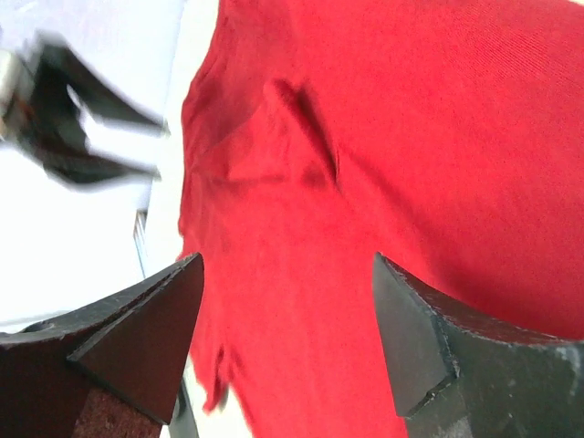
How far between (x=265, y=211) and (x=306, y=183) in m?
0.06

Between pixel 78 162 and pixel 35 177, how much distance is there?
1.214ft

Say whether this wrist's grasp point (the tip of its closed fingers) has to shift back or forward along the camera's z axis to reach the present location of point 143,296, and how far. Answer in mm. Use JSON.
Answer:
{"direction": "back", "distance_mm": 53}

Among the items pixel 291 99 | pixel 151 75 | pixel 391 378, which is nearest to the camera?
pixel 391 378

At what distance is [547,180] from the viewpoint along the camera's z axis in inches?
4.95

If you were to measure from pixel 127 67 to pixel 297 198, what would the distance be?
421 millimetres

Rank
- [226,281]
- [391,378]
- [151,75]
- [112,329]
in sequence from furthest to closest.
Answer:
1. [151,75]
2. [226,281]
3. [391,378]
4. [112,329]

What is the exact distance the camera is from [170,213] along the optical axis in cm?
54.2

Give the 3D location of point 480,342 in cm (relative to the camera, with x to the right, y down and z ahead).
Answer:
(3.1, 2.1, 6.0)

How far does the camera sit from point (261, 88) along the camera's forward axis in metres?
0.29

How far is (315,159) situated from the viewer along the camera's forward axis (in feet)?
0.76

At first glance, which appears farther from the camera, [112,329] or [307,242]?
[307,242]

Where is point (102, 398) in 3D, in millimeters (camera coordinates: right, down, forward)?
(-41, 38, 74)

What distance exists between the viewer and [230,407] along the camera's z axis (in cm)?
38.2

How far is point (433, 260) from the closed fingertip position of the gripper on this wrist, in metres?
0.07

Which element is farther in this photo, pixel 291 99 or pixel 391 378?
pixel 291 99

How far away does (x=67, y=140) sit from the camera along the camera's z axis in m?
0.30

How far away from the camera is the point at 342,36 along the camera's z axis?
21.2cm

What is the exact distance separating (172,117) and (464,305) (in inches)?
20.18

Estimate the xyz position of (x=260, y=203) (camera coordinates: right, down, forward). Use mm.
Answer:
(-33, -11, 305)

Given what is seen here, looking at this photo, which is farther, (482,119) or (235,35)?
(235,35)

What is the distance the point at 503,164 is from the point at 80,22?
0.54 m

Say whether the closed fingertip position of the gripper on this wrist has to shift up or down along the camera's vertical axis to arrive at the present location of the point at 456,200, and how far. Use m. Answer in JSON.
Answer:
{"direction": "up", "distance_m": 0.026}

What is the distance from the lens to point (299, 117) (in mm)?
241

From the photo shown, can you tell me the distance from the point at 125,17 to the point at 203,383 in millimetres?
491

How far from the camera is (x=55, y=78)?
302 millimetres

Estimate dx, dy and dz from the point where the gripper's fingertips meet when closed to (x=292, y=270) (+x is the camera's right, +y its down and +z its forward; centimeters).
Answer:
(0.0, 2.1, 12.0)
